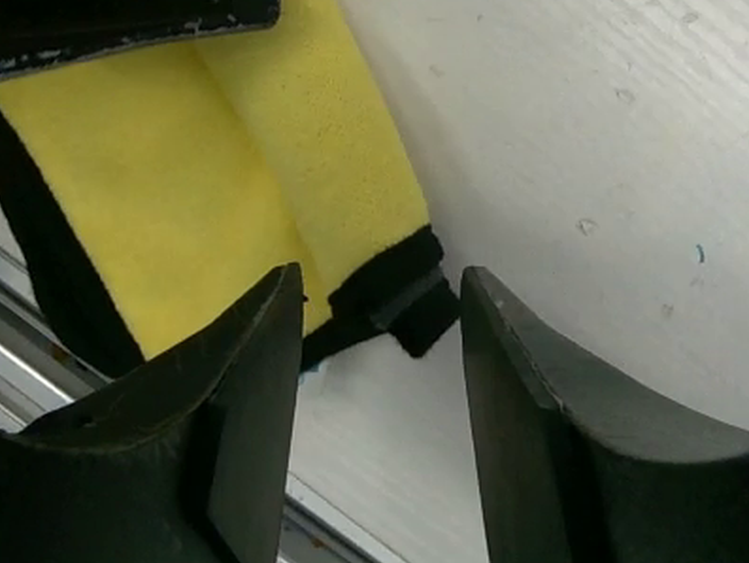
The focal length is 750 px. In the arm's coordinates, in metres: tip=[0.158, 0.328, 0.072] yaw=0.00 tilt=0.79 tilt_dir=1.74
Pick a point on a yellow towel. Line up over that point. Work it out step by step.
Yellow towel: pixel (210, 163)
Spot straight below the gripper: (404, 253)
Gap right in the picture: about -0.056 m
Gap up in the picture: about 0.021 m
Picture right, in the arm's axes = (cos(yaw), sin(yaw)) = (cos(0.00), sin(0.00)) = (1.000, 0.000)
Picture up, in the arm's axes = (-sin(yaw), cos(yaw)) = (0.000, 1.000)
Move = gap right * picture right + gap up * picture up = -0.056 * (1.000, 0.000) + 0.021 * (0.000, 1.000) = (-0.056, 0.021) m
New position = tip + move = (0.158, 0.328) + (-0.056, 0.021) = (0.102, 0.349) m
Length of the move = sqrt((-0.056)^2 + 0.021^2) = 0.060 m
Lined up before moving (within 0.02 m)? 0.060 >= 0.02, so no
